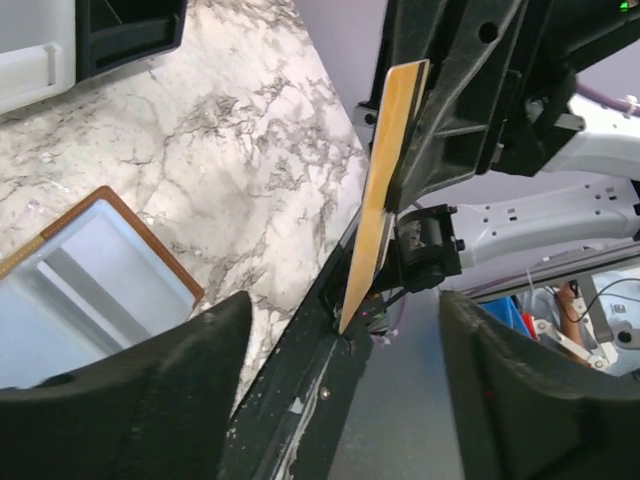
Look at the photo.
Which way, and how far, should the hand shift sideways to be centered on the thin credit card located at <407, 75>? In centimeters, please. Just about 2.2 cm right.
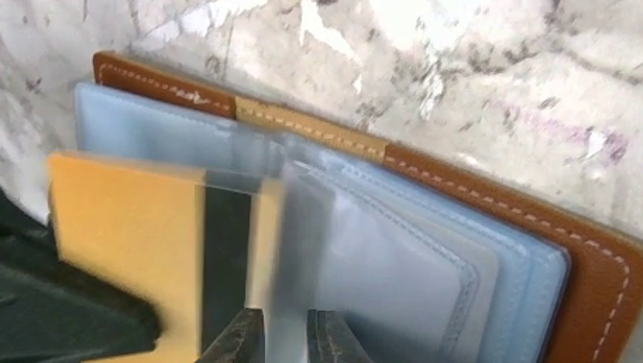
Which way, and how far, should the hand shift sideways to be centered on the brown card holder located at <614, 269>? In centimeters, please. Just about 5.6 cm right.
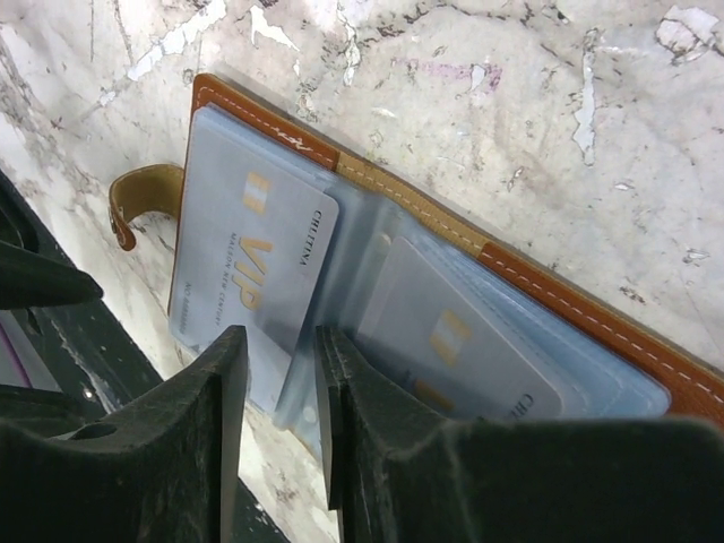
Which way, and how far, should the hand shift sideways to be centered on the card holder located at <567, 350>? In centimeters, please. Just about 5.9 cm right.
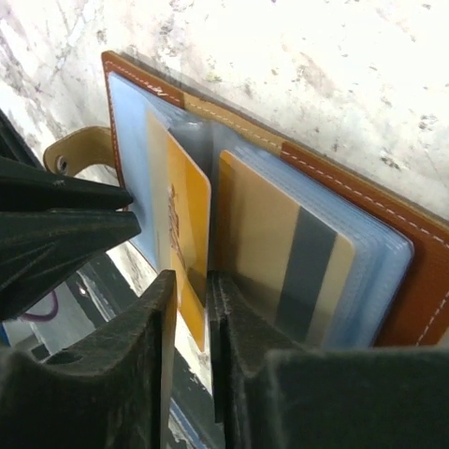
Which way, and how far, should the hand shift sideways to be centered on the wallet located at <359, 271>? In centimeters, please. Just about 4.0 cm right.
